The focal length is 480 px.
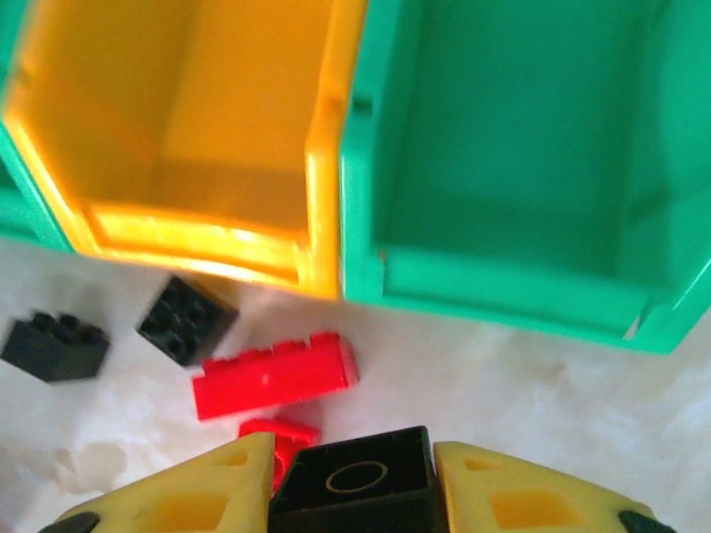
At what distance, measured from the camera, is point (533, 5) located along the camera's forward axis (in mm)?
225

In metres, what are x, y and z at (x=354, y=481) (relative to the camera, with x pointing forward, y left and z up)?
(0.089, 0.000, -0.040)

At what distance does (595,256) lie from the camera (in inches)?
8.05

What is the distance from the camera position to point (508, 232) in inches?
8.31

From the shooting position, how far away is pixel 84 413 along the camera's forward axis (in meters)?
0.23

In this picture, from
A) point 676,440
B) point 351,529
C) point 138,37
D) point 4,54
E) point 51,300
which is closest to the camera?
point 351,529

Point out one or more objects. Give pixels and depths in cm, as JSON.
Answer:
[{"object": "green bin", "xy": [532, 142], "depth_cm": 21.6}, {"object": "black lego", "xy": [360, 509], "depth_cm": 7.4}, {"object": "orange-yellow bin", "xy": [191, 117], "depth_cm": 24.2}]

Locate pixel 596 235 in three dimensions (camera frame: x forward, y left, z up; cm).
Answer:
(20.5, -10.3, 1.3)

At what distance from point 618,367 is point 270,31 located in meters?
0.23

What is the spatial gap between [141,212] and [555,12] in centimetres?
20.3

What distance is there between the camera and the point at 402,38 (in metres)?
0.17

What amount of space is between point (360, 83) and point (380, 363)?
12.0cm

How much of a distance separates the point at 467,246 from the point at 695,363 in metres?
0.10

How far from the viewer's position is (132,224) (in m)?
0.19

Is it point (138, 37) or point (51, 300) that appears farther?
point (51, 300)

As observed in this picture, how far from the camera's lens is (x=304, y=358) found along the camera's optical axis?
0.621 ft

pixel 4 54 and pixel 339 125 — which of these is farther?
pixel 4 54

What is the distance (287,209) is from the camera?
22.7 centimetres
